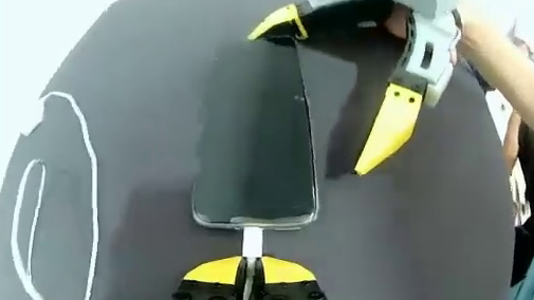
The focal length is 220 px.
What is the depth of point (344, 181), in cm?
13.1
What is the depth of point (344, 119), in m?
0.149
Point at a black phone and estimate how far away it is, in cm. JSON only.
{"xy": [256, 177], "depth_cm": 14.2}
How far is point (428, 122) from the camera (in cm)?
13.5
